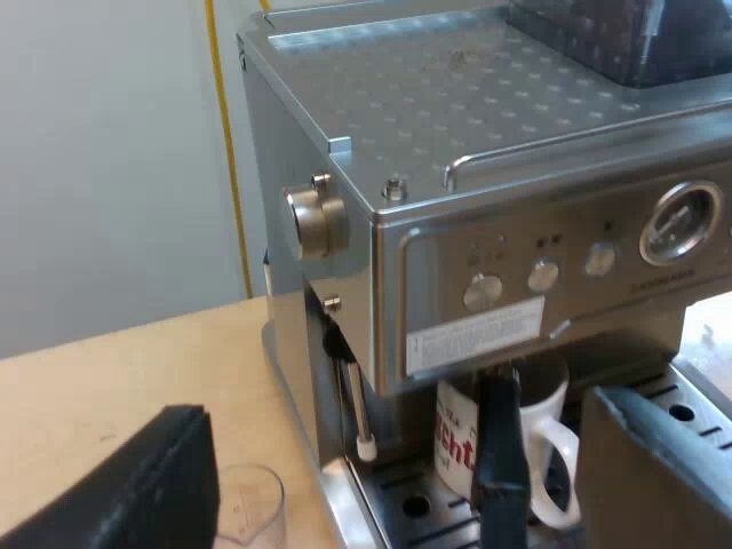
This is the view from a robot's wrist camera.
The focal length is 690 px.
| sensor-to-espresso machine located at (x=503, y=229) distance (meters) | 0.280 |
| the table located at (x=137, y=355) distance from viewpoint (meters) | 0.669 |
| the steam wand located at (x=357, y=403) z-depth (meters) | 0.442 |
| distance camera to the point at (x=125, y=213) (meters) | 1.089 |
